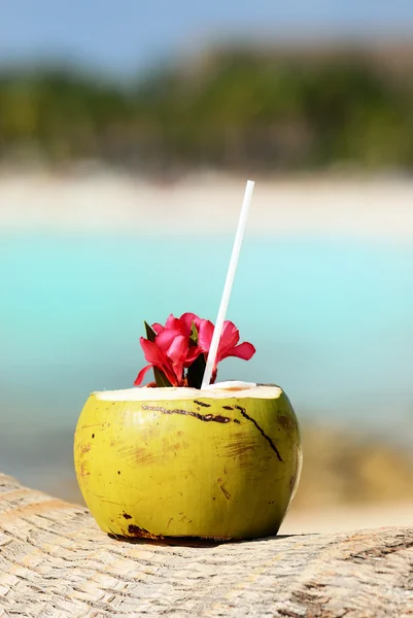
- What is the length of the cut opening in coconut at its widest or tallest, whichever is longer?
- 132 millimetres
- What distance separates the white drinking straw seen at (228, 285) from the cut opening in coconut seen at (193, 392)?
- 81 millimetres
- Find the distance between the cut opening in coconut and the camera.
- 969 millimetres
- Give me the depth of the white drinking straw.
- 985 millimetres
